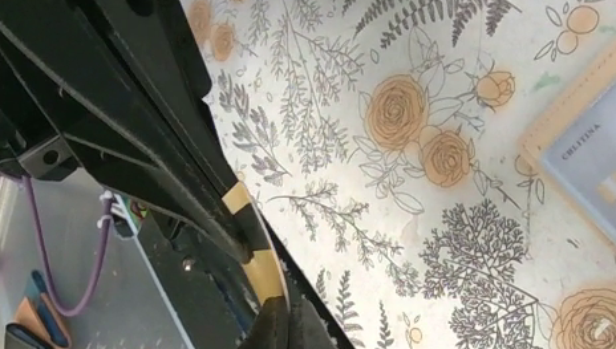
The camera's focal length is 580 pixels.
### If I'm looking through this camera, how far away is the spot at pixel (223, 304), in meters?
About 0.403 meters from the camera.

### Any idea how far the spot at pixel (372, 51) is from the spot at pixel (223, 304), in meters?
0.202 meters or so.

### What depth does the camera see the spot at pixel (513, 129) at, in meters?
Approximately 0.262 meters.

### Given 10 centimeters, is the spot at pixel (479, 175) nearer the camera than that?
No.

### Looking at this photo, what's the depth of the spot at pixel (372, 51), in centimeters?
Approximately 32.5 centimeters.

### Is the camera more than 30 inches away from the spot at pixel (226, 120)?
No.

